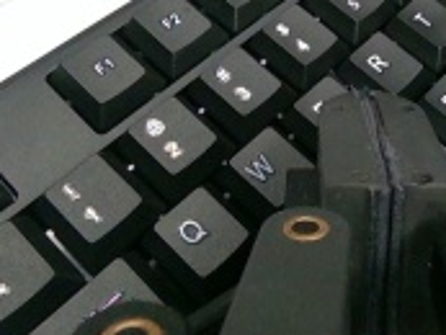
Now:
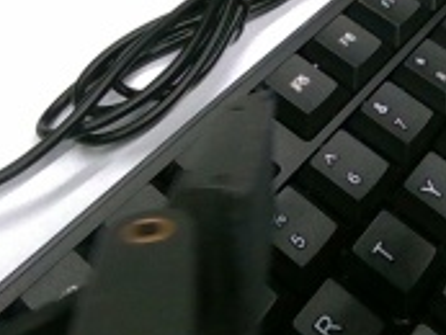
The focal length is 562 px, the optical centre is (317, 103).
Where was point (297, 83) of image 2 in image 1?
out of view
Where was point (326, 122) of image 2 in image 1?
out of view
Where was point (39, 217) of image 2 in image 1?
out of view
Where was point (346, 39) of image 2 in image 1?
out of view
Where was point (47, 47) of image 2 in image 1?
out of view
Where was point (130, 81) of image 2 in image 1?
out of view
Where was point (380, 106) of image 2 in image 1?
out of view
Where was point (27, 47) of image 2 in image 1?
out of view
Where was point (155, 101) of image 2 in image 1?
out of view
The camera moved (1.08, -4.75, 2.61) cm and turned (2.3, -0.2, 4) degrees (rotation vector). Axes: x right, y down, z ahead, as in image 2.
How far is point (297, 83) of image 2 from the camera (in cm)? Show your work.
Same point in image 1: out of view, so can't triangulate
Depth ≈ 13.7 cm
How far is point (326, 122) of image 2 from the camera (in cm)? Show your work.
Same point in image 1: out of view, so can't triangulate
Depth ≈ 13.6 cm
